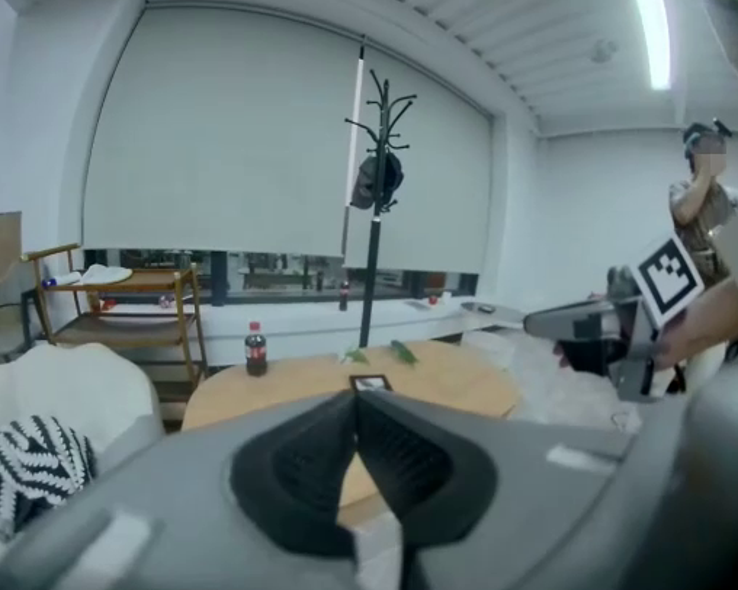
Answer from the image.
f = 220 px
* **estimated depth of the point at (517, 275):** 251.5 cm
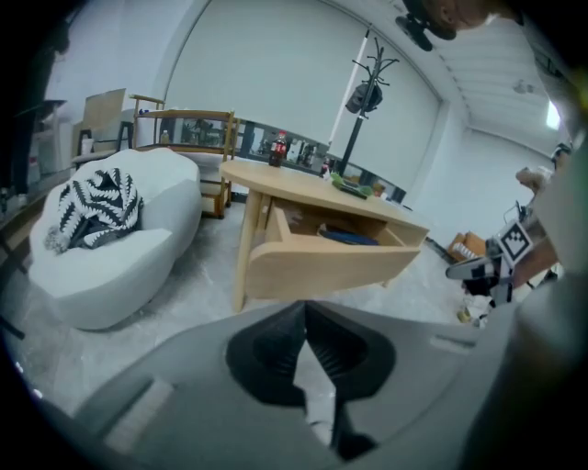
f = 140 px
* **estimated depth of the point at (361, 206):** 33.1 cm
